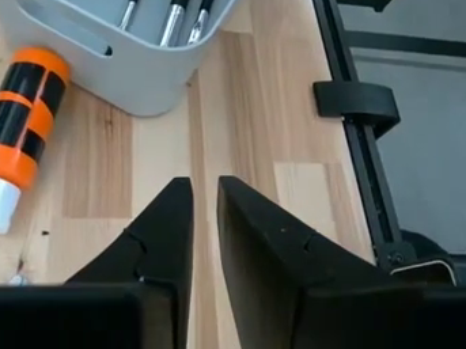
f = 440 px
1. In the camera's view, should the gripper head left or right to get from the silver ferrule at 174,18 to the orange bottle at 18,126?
left
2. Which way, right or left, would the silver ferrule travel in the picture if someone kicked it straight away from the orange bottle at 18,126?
right
